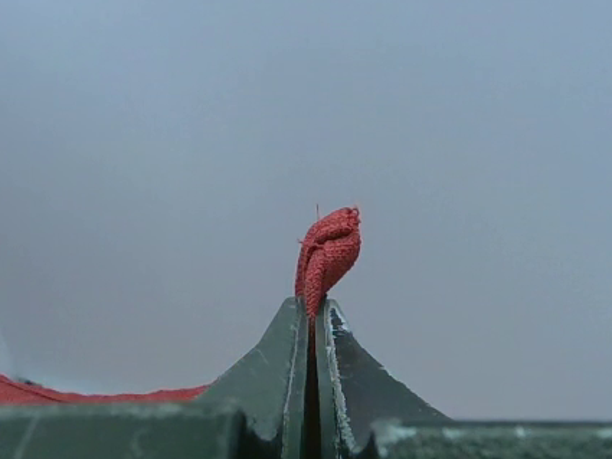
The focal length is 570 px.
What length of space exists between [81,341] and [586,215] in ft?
2.497

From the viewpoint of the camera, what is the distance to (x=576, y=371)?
2.001 ft

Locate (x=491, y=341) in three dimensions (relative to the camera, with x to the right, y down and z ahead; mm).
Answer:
(211, 128, 635)

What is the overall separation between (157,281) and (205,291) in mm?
76

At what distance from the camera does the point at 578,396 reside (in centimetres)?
62.2

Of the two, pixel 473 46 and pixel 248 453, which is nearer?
pixel 248 453

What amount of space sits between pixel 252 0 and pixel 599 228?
1.353ft

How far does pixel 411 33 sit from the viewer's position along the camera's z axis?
536 millimetres

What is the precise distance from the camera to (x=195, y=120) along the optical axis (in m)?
0.666

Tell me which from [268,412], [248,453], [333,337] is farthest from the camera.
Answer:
[333,337]

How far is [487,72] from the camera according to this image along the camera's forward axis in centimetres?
52.3

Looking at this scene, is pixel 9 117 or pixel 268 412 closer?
pixel 268 412

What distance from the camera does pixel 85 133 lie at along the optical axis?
0.737m

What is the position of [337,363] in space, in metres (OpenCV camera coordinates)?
(0.006, 0.023, 0.098)

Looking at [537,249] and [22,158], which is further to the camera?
[22,158]

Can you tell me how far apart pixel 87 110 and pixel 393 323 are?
18.36 inches

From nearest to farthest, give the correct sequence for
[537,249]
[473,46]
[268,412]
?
[268,412] < [473,46] < [537,249]

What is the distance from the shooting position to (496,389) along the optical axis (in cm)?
65.9

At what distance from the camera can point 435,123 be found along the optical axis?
56.0 cm

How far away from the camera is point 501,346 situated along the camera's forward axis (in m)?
0.633

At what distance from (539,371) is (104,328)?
2.057 ft

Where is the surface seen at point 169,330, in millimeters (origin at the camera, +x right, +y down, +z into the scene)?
(-198, 147, 825)

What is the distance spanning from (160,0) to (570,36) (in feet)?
1.376
